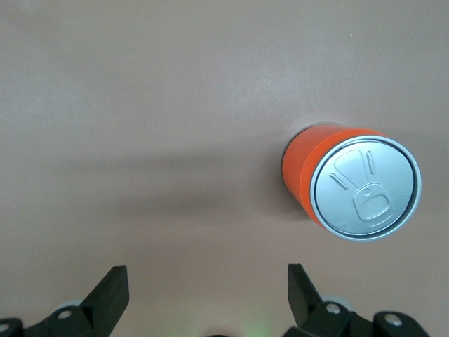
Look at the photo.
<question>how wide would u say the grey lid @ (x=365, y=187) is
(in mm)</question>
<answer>165 mm</answer>
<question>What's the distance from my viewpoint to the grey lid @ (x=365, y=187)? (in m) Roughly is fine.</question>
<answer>0.40 m</answer>
